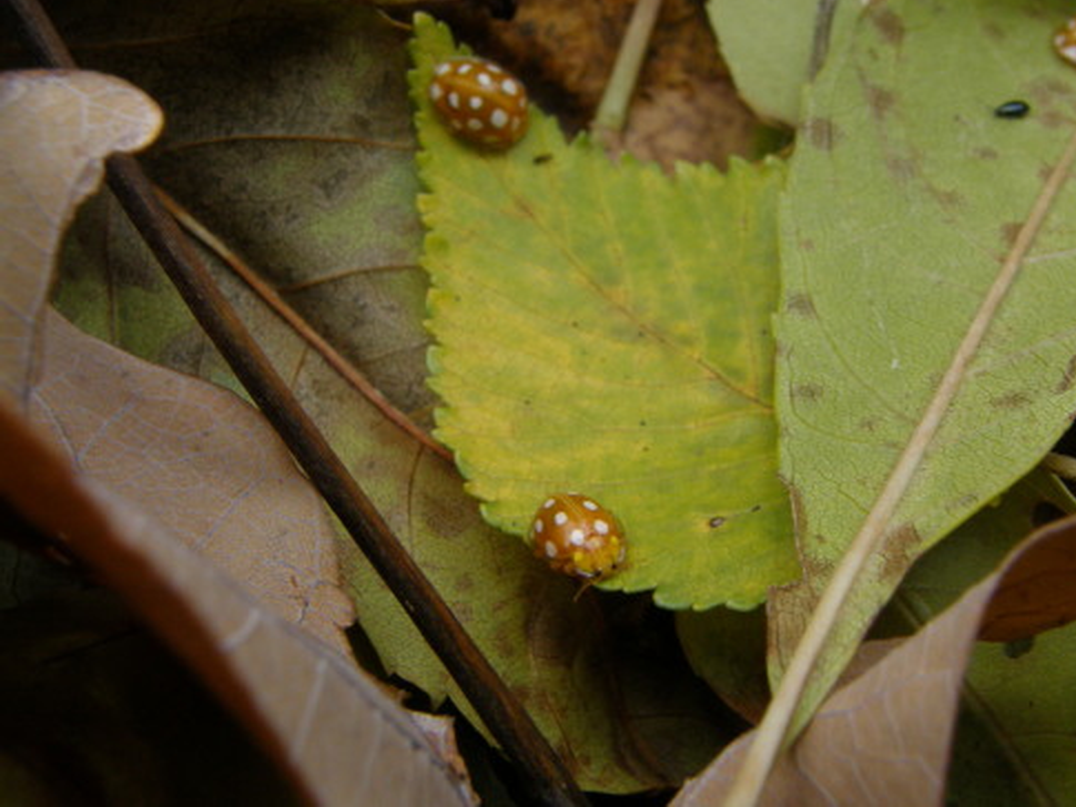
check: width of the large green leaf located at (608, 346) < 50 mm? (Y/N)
Y
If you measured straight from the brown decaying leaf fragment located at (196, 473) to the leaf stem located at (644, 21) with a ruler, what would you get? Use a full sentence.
The brown decaying leaf fragment located at (196, 473) and the leaf stem located at (644, 21) sit about 48 mm from each other.
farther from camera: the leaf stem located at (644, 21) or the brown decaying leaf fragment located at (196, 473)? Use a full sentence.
As for the leaf stem located at (644, 21) and the brown decaying leaf fragment located at (196, 473), the farther away is the leaf stem.
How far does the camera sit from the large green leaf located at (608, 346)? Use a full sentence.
In camera coordinates, the large green leaf located at (608, 346) has a depth of 99 mm.
